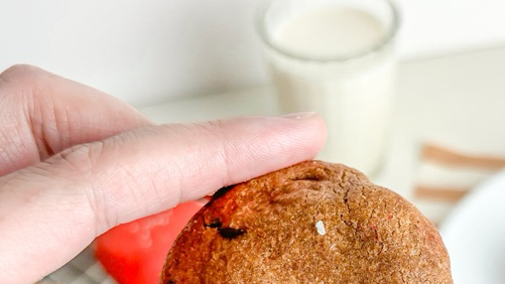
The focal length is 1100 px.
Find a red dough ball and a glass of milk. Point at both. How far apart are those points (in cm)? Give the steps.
Red dough ball: at (142, 248), depth ≈ 38.4 cm
Glass of milk: at (336, 66), depth ≈ 41.2 cm
Difference in the image plane ≈ 9.7 cm
Depth difference = 41.2 - 38.4 = 2.8 cm
Distance = sqrt(difference in the image plane^2 + depth difference^2) = sqrt(9.7^2 + 2.8^2) = 10.1 cm
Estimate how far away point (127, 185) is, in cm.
29.5
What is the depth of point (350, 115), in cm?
43.3
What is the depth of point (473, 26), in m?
0.494
